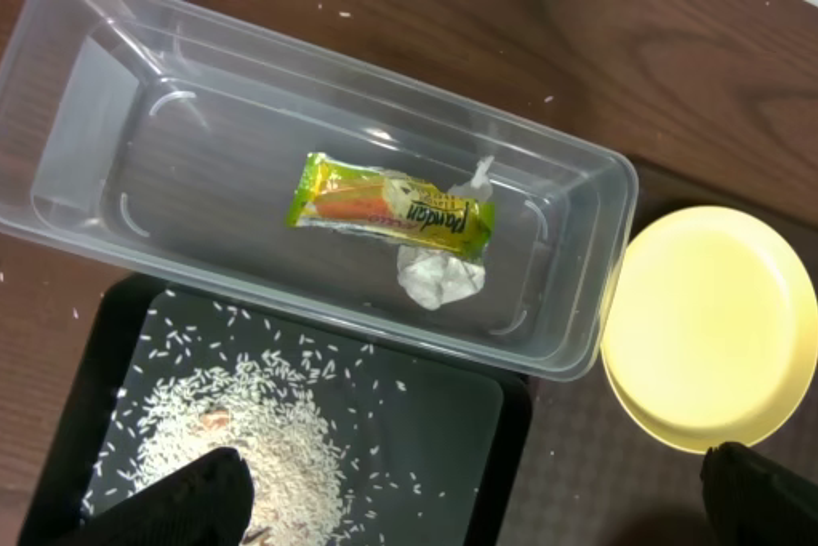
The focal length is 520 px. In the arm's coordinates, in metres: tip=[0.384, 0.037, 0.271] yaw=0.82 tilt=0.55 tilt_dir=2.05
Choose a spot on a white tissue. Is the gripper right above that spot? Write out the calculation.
White tissue: at (439, 279)
Where the gripper would land: (391, 360)
Offset right in the picture ~ 0.029 m
Offset up in the picture ~ 0.056 m
Picture right, in the arm's axes = (cos(yaw), sin(yaw)) = (cos(0.82), sin(0.82)) = (0.682, 0.731)
Picture up, in the arm's axes = (-sin(yaw), cos(yaw)) = (-0.731, 0.682)
Move = offset right * picture right + offset up * picture up = 0.029 * (0.682, 0.731) + 0.056 * (-0.731, 0.682) = (-0.021, 0.059) m
Target = tip + move = (0.384, 0.037) + (-0.021, 0.059) = (0.363, 0.096) m
Distance to move = sqrt((-0.021)**2 + 0.059**2) = 0.063 m
Lined up (within 0.02 m)? 0.063 >= 0.02, so no
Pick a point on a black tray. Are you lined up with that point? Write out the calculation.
Black tray: at (463, 399)
Where the gripper would land: (391, 360)
Offset right in the picture ~ 0.052 m
Offset up in the picture ~ -0.028 m
Picture right, in the arm's axes = (cos(yaw), sin(yaw)) = (cos(0.82), sin(0.82)) = (0.682, 0.731)
Picture up, in the arm's axes = (-sin(yaw), cos(yaw)) = (-0.731, 0.682)
Move = offset right * picture right + offset up * picture up = 0.052 * (0.682, 0.731) + (-0.028) * (-0.731, 0.682) = (0.056, 0.019) m
Target = tip + move = (0.384, 0.037) + (0.056, 0.019) = (0.440, 0.056) m
Distance to move = sqrt(0.056**2 + 0.019**2) = 0.059 m
Lined up (within 0.02 m)? 0.059 >= 0.02, so no
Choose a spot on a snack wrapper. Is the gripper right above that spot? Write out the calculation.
Snack wrapper: at (367, 200)
Where the gripper would land: (391, 360)
Offset right in the picture ~ -0.019 m
Offset up in the picture ~ 0.107 m
Picture right, in the arm's axes = (cos(yaw), sin(yaw)) = (cos(0.82), sin(0.82)) = (0.682, 0.731)
Picture up, in the arm's axes = (-sin(yaw), cos(yaw)) = (-0.731, 0.682)
Move = offset right * picture right + offset up * picture up = -0.019 * (0.682, 0.731) + 0.107 * (-0.731, 0.682) = (-0.091, 0.059) m
Target = tip + move = (0.384, 0.037) + (-0.091, 0.059) = (0.293, 0.096) m
Distance to move = sqrt((-0.091)**2 + 0.059**2) = 0.108 m
Lined up (within 0.02 m)? 0.108 >= 0.02, so no
